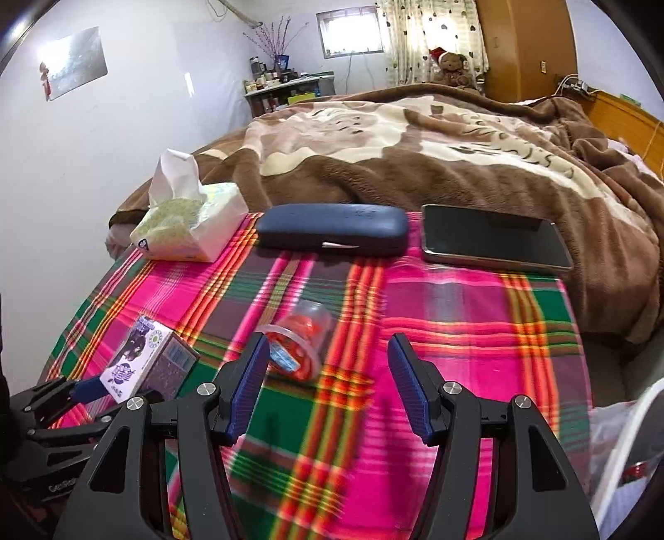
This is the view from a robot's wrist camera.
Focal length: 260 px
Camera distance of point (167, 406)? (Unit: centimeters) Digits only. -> 6.8
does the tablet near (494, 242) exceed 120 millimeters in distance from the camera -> Yes.
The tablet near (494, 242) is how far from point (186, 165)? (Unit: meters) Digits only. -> 0.310
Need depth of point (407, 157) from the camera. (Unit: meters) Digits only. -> 0.395
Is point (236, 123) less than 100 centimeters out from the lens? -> No.
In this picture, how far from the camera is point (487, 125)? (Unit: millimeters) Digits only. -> 669
